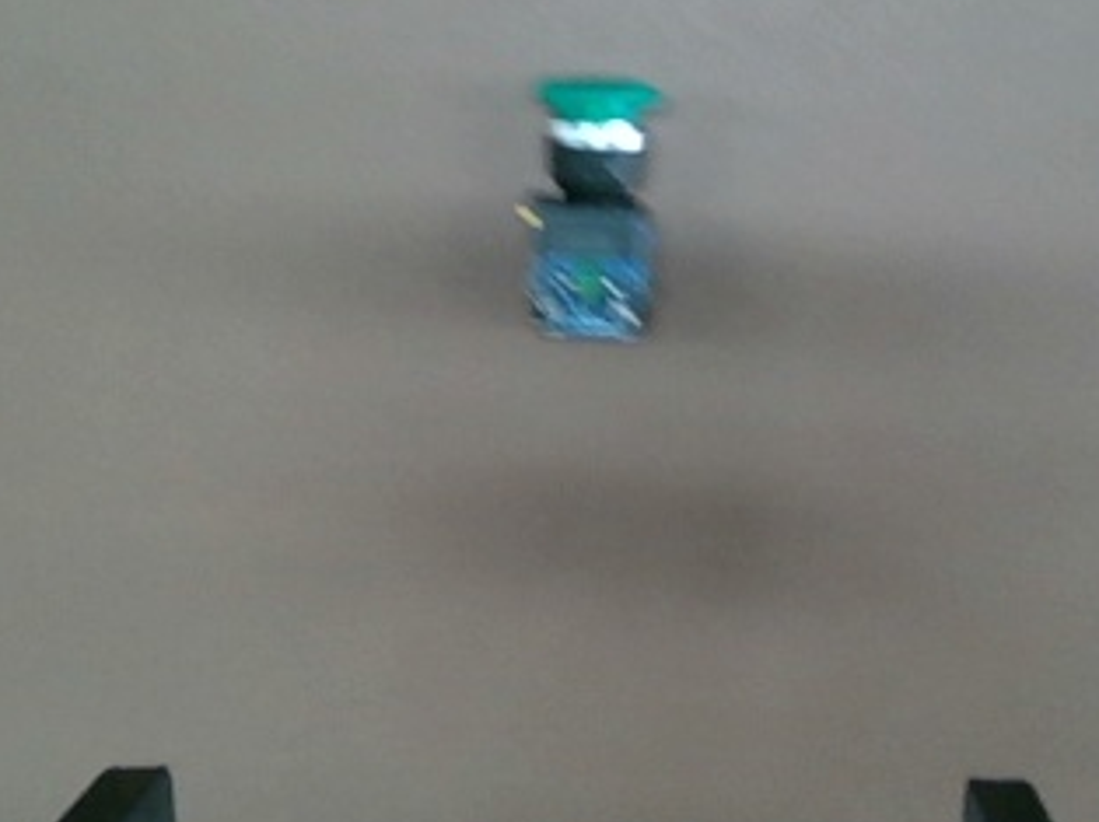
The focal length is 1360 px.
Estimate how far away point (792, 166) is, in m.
0.435
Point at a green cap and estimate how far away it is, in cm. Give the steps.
Pixel: (572, 96)
Opposite edges: (540, 99), (663, 99)
Size in the image = 663 − 540 = 123 px
Actual size ≈ 3.8 cm
Distance = focal length × actual size / size in the image = 1360 × 3.8 / 123 = 42.0 cm
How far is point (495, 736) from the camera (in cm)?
47.4
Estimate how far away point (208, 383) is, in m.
0.454
